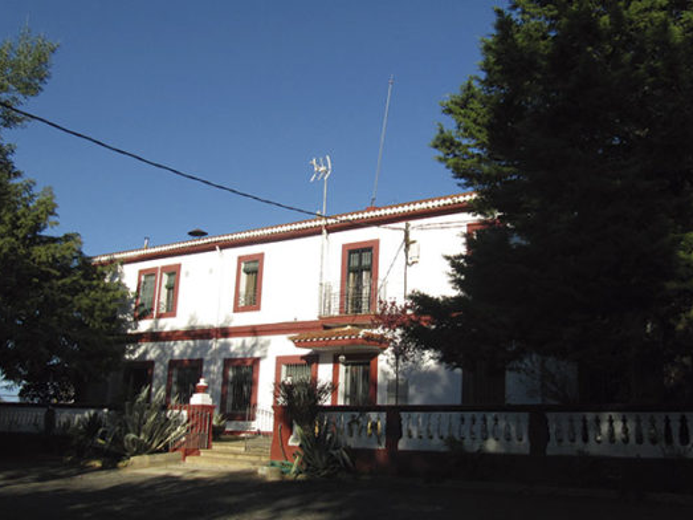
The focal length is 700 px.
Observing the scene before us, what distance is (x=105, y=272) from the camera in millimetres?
23063

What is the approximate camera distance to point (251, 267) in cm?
2222

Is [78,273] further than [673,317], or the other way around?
[78,273]

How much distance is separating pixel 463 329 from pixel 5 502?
277 inches

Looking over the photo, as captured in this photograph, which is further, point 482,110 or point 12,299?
point 12,299

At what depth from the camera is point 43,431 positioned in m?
18.0

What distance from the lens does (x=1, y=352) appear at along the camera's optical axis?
19.0 meters

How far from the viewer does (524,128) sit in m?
9.35

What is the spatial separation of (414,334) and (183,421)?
7.06m

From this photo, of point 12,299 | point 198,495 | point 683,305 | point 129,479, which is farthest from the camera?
point 12,299

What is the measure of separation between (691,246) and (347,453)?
671 cm

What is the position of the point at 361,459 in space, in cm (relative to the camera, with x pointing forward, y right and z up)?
(1220, 26, -347)

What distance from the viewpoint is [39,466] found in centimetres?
1559

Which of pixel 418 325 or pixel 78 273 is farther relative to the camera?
pixel 78 273

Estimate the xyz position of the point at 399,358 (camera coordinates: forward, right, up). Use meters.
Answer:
(17.52, 1.33, -2.47)

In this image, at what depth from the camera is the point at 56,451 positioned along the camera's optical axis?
684 inches

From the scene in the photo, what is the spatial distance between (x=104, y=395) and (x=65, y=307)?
17.4ft

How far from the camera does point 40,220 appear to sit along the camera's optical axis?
20.8 m

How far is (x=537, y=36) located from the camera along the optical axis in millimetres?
10619

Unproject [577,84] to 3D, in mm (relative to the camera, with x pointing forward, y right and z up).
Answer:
(9380, 3135, 2387)

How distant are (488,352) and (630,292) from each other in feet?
7.13

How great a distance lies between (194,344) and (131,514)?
45.2ft

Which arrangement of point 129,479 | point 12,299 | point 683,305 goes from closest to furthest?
point 683,305 < point 129,479 < point 12,299
